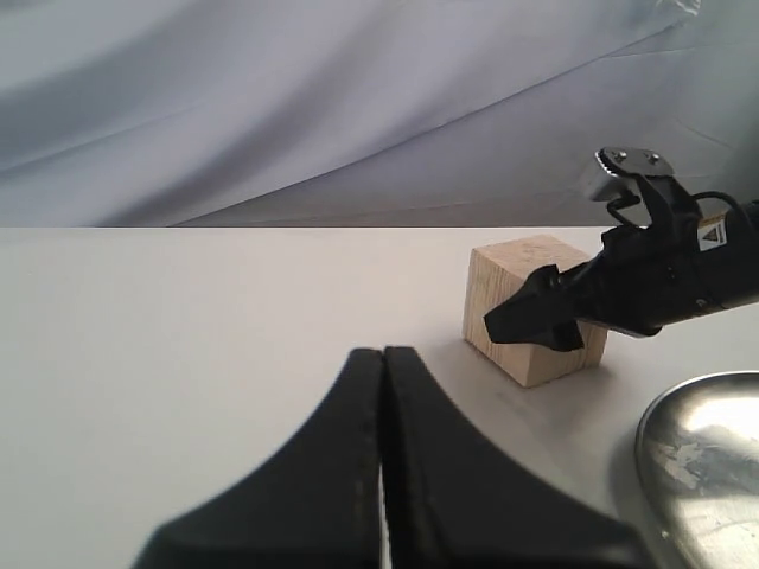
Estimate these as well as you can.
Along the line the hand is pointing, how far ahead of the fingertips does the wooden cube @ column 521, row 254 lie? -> 30.7 cm
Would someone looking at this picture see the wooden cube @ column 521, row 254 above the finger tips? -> yes
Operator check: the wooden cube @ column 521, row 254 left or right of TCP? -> right
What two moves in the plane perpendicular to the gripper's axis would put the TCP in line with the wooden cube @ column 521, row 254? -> 10.5 cm to the right, 7.8 cm down
